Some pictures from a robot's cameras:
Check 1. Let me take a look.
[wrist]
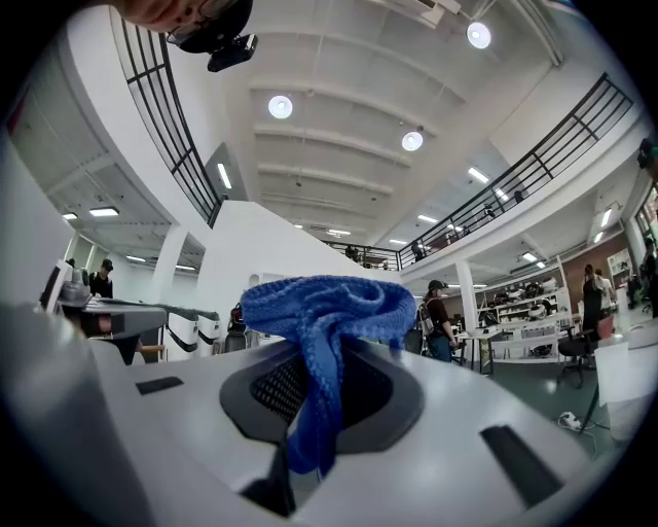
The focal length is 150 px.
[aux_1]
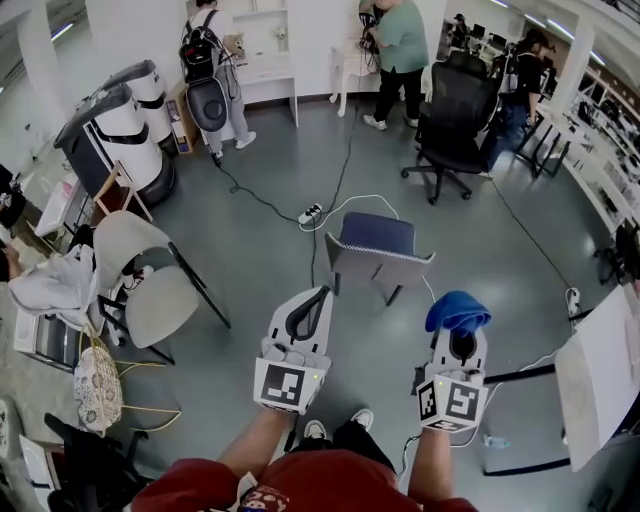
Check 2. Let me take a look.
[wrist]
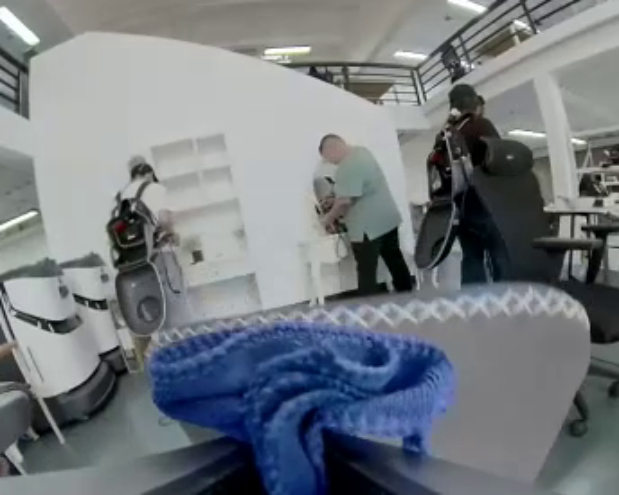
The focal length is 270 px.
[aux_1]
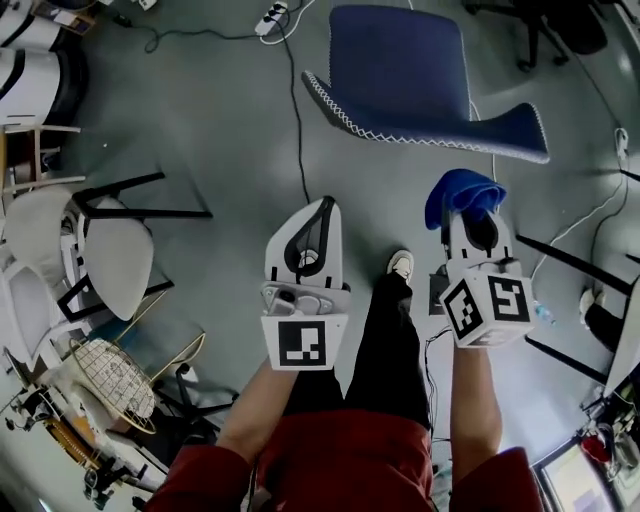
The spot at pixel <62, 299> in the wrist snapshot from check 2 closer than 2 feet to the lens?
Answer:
no
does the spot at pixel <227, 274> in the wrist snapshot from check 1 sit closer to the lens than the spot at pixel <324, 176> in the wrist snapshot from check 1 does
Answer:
yes
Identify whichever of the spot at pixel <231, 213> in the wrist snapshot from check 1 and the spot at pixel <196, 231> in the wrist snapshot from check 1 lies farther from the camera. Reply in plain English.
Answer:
The spot at pixel <231, 213> in the wrist snapshot from check 1 is further away.
